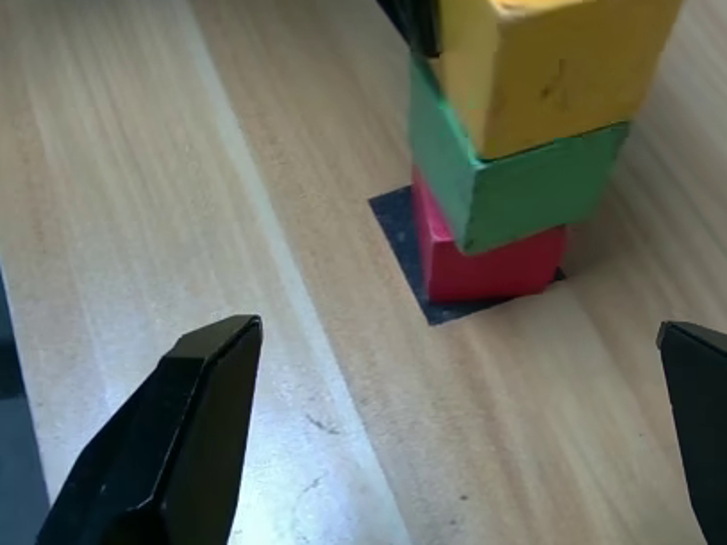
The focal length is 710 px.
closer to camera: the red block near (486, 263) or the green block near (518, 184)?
The green block.
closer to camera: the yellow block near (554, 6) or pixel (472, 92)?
The yellow block near (554, 6).
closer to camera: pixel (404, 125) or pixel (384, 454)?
Pixel (384, 454).
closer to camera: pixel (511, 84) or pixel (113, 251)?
Pixel (511, 84).
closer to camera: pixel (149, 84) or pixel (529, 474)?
Pixel (529, 474).
